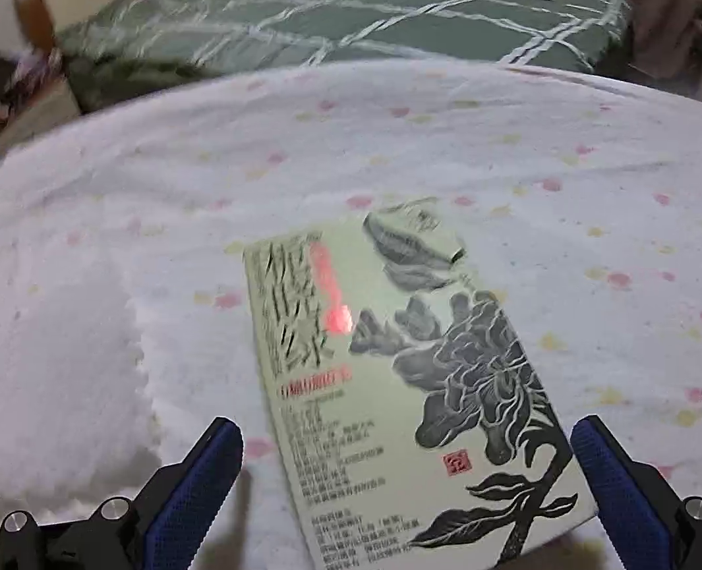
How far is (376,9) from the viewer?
33.17 inches

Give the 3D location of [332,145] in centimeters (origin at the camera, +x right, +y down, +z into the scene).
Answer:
(-1.0, -6.6, 18.6)

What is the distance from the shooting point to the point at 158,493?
0.241 feet

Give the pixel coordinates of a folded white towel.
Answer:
(36, 366)

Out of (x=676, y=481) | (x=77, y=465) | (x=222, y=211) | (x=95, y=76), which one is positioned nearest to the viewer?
(x=676, y=481)

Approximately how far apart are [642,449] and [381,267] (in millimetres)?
105

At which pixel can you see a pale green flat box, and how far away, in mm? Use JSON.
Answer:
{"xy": [405, 399], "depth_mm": 96}

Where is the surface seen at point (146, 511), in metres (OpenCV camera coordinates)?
(-0.045, 0.046, 0.067)

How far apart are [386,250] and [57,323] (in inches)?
5.93

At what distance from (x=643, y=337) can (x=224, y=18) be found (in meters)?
1.240

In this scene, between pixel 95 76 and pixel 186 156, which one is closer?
pixel 186 156

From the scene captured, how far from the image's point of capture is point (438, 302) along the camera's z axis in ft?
0.365

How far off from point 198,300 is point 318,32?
2.735ft

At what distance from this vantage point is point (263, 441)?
0.116 metres

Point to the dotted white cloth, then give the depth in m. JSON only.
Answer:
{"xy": [636, 274], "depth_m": 0.136}

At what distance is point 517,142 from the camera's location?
0.179m

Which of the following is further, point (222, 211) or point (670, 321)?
point (222, 211)

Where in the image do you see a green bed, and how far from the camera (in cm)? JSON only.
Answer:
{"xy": [339, 17], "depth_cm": 82.2}

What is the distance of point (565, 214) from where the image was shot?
0.156 metres

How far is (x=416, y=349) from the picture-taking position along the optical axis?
10.4cm

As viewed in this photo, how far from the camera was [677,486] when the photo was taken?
8.8cm
